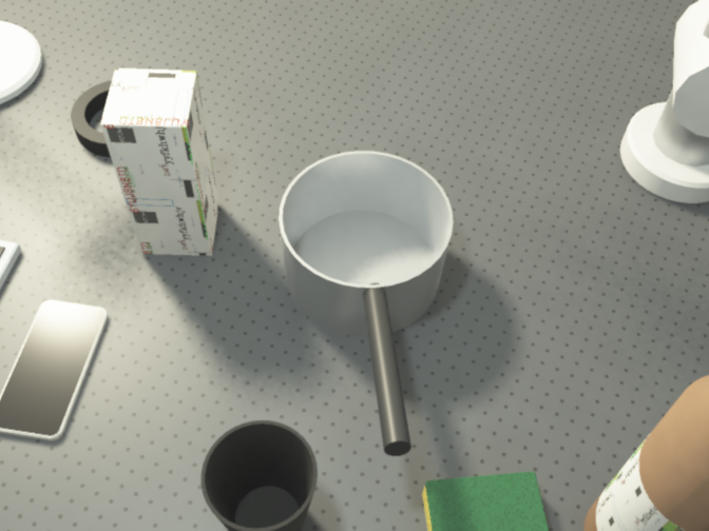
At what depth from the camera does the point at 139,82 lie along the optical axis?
75.1 centimetres

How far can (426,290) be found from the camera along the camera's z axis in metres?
0.81

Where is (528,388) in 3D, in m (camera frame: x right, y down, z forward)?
(0.171, 0.121, 0.802)

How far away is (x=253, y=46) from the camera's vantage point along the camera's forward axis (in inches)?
42.38

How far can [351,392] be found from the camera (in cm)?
79.4

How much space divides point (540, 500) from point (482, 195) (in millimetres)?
370

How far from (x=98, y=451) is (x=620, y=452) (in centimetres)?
48.5

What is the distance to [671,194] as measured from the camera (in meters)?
0.93

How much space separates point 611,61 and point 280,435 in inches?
27.88

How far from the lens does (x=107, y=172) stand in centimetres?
94.5

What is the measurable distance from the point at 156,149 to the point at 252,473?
30.3 centimetres

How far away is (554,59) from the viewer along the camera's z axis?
1.08 metres

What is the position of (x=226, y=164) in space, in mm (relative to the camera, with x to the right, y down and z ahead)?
(-150, -118, 957)

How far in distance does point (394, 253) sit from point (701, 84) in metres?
0.35

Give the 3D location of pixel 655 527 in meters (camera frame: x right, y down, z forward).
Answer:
(0.219, 0.190, 0.592)

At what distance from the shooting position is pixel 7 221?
0.90 m

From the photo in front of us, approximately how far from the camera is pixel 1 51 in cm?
103.1
